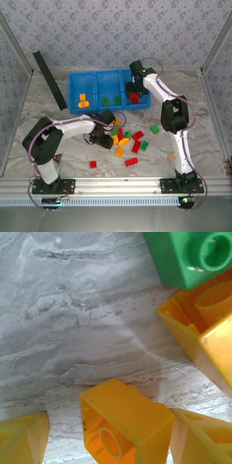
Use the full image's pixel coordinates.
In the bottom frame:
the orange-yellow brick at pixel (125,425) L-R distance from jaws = right: 0.6 cm
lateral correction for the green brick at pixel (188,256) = right: 2.1 cm
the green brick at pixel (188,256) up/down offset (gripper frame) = up: 7.2 cm
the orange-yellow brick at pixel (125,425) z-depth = 6.1 cm
